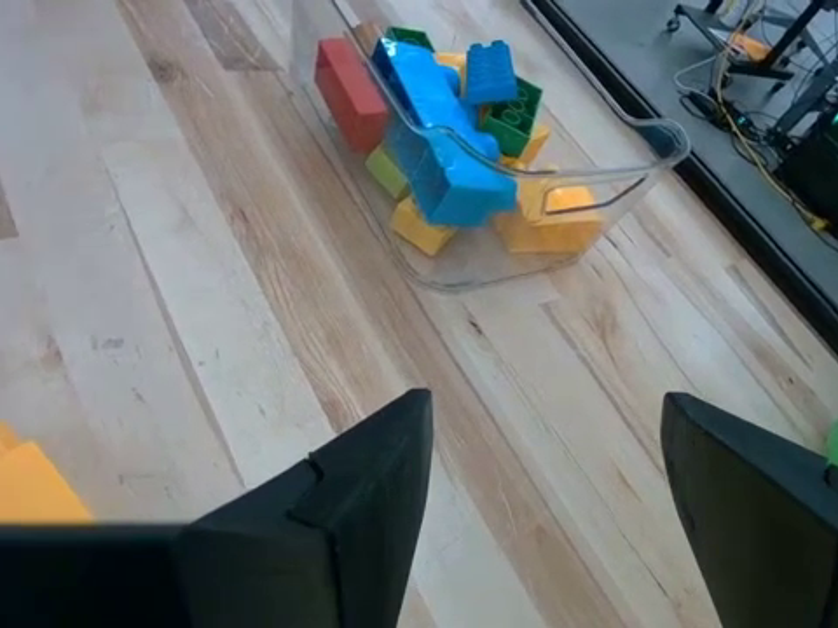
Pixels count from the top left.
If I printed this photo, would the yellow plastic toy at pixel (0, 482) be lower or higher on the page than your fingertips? lower
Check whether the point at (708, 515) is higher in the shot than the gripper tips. no
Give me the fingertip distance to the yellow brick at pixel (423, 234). about 9.7 inches
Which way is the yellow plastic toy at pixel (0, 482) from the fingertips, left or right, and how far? left: 6.6 inches
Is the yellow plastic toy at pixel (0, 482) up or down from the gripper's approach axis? down
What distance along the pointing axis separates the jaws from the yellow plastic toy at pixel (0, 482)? about 2.1 inches
